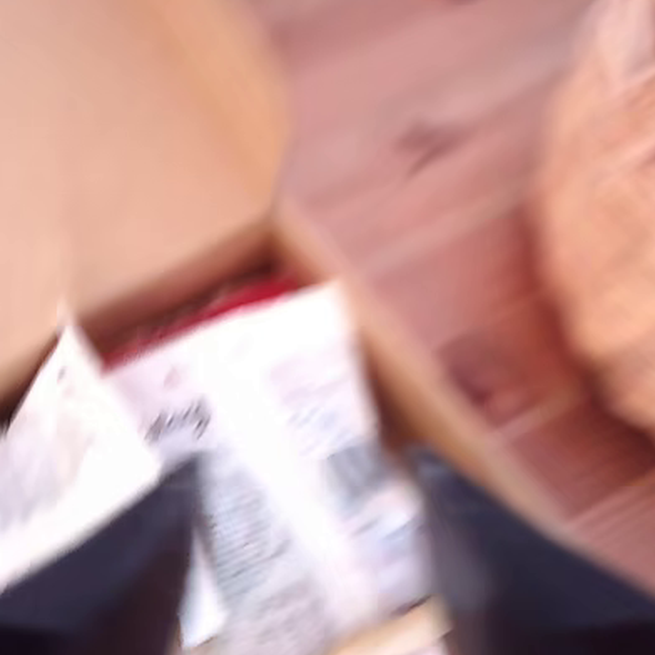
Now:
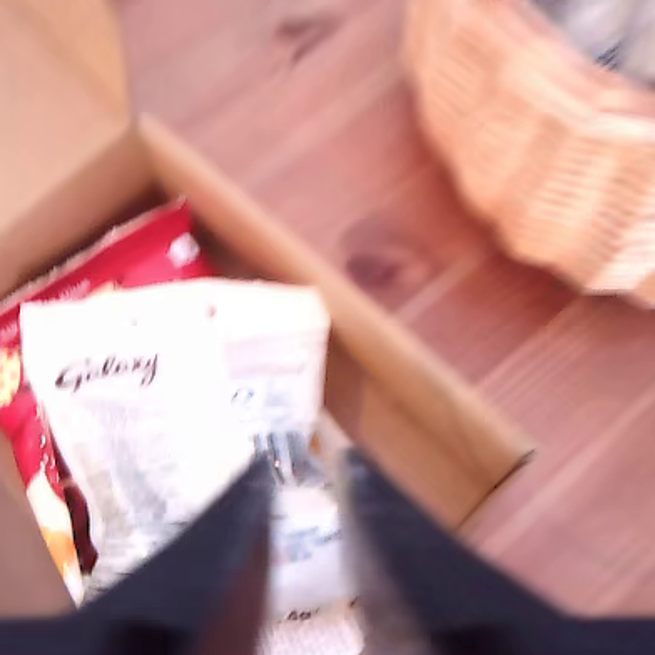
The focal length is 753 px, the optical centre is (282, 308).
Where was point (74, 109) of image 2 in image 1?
[220, 186]
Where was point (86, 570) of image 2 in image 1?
hidden
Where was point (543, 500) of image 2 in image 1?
out of view
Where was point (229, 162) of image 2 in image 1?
[342, 253]
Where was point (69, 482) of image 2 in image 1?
hidden
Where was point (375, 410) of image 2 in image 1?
hidden
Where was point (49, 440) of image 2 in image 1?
hidden
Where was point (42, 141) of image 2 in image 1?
[185, 210]
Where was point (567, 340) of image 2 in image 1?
[651, 503]
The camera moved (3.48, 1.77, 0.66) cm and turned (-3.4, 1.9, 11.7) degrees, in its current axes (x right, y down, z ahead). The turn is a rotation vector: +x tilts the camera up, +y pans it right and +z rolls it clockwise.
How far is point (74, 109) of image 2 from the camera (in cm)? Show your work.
Match in image 1: (220, 186)
Lens distortion: small
With the camera's turn undone = (220, 186) rotated by (3.4, -1.9, -11.7) degrees = (166, 157)
Disparity in x = 166 − 74 = 92 px
Pixels from centre = 166 − 282 = -116 px
Depth = (focal length × move right − pixels from centre × move ahead) / disparity = (753 × 3.48 − (-116) × 0.66) / 92 = (2620.44 − (-76.56)) / 92 = 2697 / 92 = 29.3 cm
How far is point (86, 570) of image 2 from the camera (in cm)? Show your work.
Match in image 1: hidden, so can't triangulate
Depth by eye ≈ 27.8 cm
